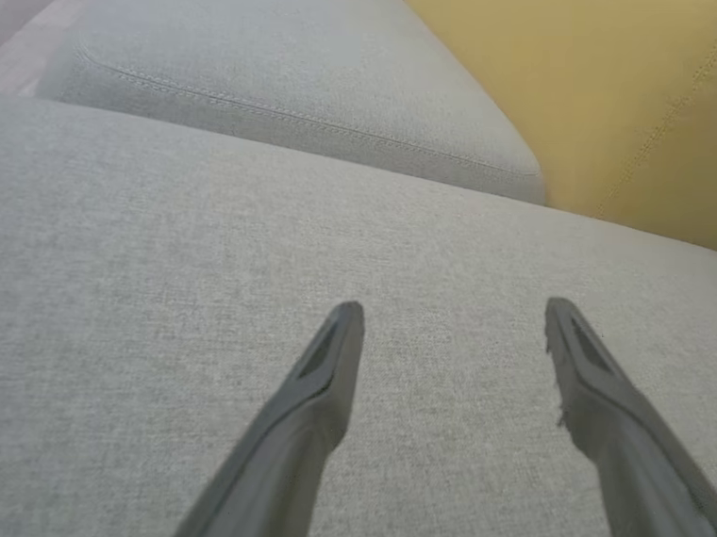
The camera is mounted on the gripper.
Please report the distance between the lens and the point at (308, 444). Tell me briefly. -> From the lens, the point at (308, 444) is about 7.7 cm away.
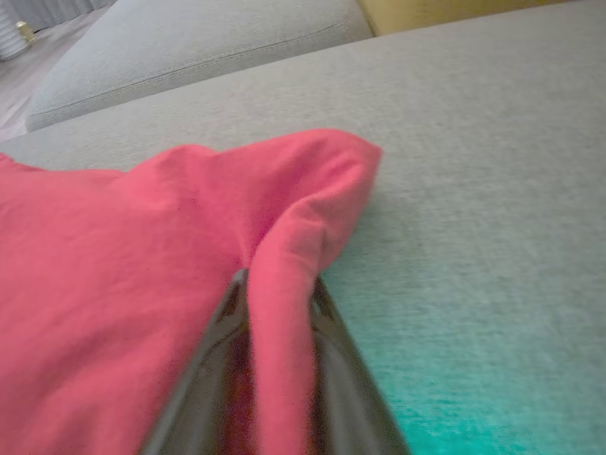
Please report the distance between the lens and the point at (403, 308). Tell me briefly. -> From the lens, the point at (403, 308) is about 9.8 cm away.
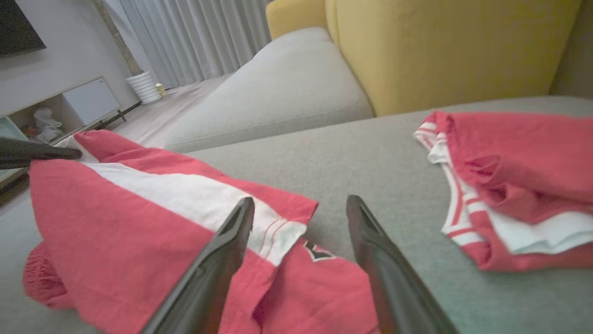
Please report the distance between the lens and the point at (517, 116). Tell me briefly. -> From the lens, the point at (517, 116) is about 18.3 cm away.
